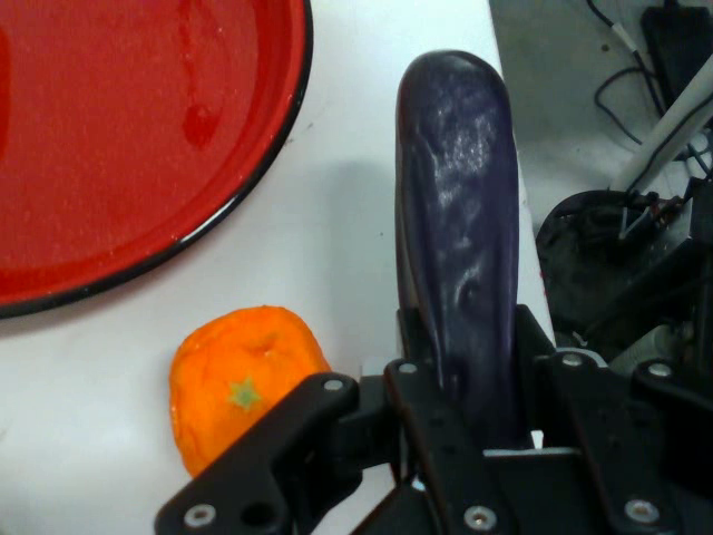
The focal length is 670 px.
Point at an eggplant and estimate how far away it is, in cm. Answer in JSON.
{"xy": [457, 202], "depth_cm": 18.0}
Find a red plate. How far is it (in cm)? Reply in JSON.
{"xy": [113, 134], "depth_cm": 28.3}
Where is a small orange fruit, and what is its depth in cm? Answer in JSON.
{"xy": [238, 385], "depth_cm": 20.0}
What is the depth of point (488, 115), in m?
0.19
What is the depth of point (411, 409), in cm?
12.6
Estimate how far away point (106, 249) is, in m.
0.26
